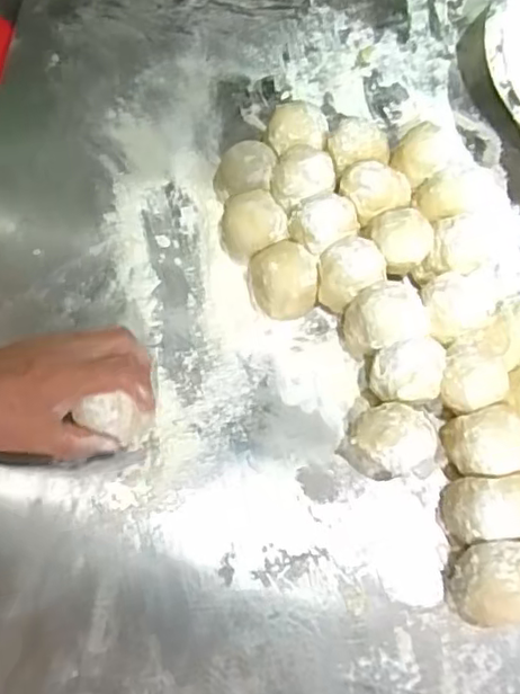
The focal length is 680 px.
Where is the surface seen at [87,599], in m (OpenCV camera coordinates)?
(-0.127, 0.182, 0.510)

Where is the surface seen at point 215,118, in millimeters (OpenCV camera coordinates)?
(-43, -218, 634)

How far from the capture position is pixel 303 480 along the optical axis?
0.542 meters

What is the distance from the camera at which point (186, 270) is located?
1.926 feet

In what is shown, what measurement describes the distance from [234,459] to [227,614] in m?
0.109

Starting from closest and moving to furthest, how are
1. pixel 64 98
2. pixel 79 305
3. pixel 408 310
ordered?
pixel 408 310, pixel 79 305, pixel 64 98

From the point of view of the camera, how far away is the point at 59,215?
59.4 cm

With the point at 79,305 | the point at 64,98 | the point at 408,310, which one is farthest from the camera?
the point at 64,98

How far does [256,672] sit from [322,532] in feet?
0.344

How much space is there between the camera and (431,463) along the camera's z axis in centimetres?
54.7

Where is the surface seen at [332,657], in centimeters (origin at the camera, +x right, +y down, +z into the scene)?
(4.9, 21.4, 50.4)

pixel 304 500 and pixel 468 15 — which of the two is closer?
pixel 304 500

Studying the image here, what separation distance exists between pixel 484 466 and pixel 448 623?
0.380 ft

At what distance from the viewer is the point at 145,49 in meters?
0.665

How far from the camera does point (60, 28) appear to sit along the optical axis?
66.4cm

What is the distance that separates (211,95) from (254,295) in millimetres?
216

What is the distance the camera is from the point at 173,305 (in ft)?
1.890

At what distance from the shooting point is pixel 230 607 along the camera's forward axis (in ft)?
1.673

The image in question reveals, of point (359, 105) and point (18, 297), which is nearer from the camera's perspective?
point (18, 297)

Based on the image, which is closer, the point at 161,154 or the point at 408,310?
the point at 408,310

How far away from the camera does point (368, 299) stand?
527 millimetres

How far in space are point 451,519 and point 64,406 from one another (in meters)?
0.283

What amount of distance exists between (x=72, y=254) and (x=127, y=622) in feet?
0.978
